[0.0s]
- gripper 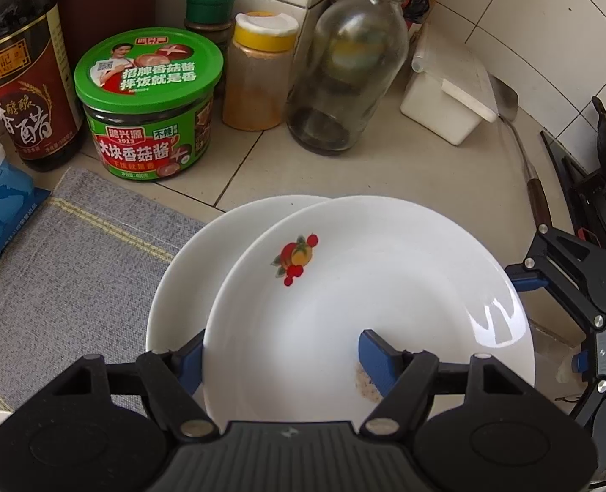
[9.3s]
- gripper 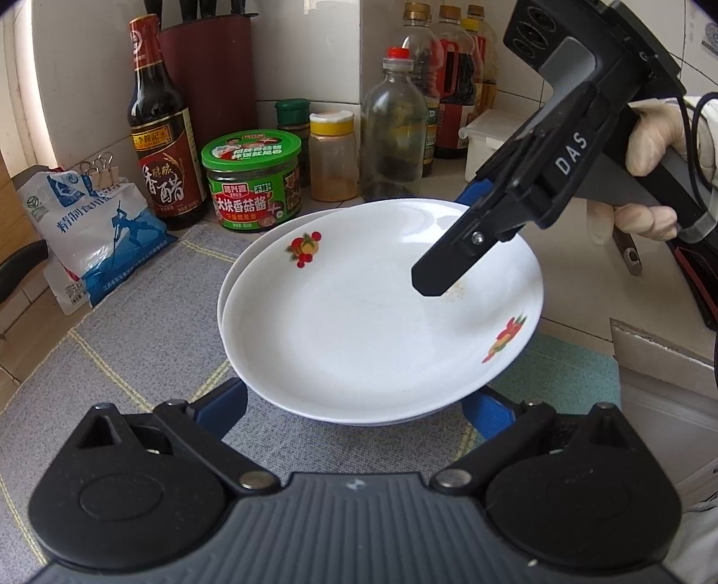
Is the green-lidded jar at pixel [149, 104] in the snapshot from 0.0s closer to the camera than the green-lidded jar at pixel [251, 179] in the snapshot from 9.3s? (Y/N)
Y
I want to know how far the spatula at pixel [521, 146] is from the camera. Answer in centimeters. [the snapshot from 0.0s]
39.3
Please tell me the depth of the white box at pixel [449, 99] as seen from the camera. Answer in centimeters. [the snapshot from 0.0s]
29.3
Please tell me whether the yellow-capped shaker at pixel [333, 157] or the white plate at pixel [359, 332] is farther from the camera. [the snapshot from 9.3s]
yellow-capped shaker
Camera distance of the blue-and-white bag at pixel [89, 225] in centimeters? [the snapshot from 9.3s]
23.6
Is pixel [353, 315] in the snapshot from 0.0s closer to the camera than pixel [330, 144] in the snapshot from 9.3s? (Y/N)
Y
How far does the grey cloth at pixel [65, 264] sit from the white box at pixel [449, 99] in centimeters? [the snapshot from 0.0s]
38.4
